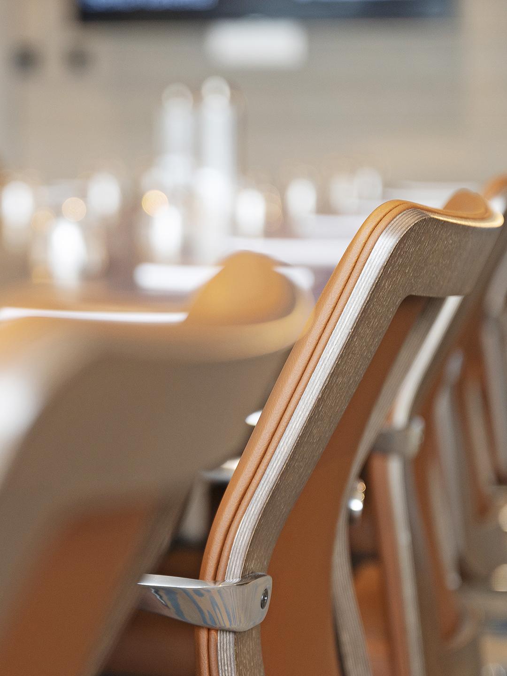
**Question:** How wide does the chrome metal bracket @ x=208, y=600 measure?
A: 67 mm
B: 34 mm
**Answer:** B

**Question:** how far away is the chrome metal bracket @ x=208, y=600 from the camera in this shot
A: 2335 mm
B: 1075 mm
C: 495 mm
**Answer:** B

